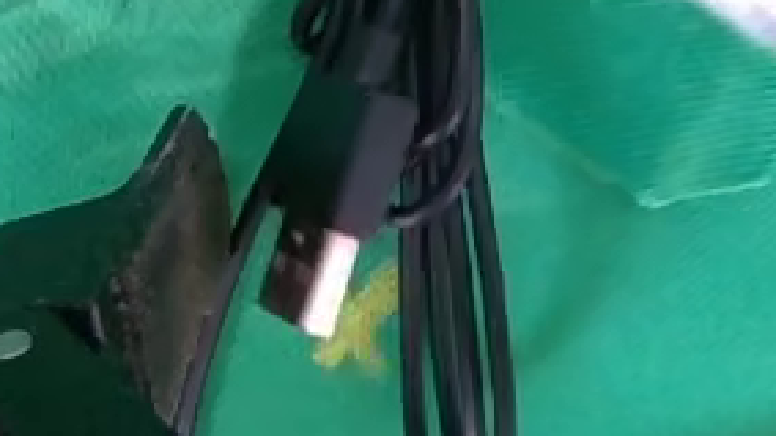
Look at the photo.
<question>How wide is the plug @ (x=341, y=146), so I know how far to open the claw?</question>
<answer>0.015 metres.</answer>
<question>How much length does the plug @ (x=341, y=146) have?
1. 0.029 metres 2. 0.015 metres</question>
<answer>1.</answer>
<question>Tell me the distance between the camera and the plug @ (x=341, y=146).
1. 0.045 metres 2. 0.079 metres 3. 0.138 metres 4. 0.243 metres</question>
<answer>3.</answer>
